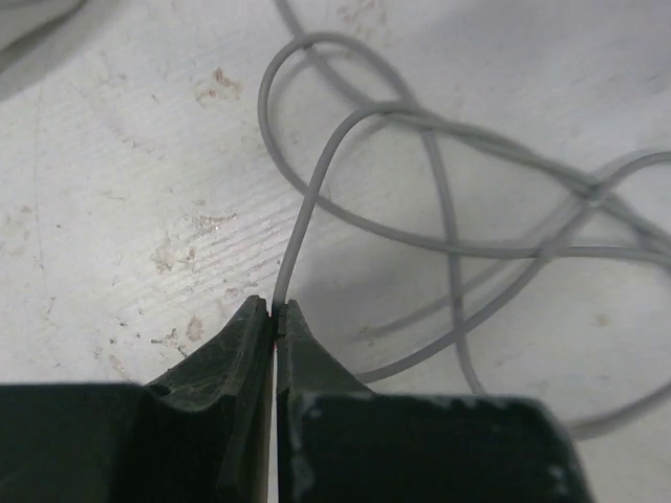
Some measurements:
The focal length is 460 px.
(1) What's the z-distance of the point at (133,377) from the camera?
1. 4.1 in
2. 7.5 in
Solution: 2
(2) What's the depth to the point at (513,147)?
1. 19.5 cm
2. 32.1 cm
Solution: 1
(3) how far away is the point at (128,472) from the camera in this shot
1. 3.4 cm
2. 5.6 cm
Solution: 1
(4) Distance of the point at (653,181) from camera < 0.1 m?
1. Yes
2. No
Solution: 2
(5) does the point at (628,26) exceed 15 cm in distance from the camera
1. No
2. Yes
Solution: 2
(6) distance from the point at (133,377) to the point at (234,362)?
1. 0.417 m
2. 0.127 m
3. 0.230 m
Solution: 2
